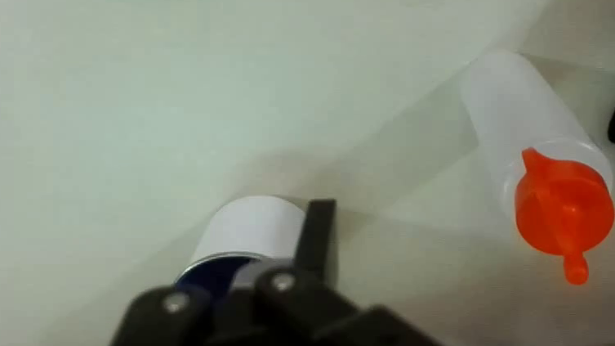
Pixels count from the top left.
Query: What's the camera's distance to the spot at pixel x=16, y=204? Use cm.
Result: approximately 47.7 cm
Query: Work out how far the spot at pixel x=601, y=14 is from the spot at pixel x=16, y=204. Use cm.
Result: approximately 43.9 cm
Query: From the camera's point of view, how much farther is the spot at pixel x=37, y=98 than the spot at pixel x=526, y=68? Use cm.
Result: approximately 8.3 cm
